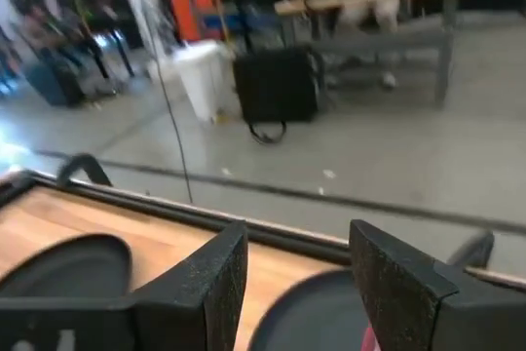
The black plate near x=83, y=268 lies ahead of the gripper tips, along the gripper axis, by 26 centimeters.
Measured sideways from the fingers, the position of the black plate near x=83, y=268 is 27 centimeters left.
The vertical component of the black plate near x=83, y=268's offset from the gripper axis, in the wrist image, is 21 centimeters down.
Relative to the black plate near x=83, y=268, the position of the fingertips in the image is higher.
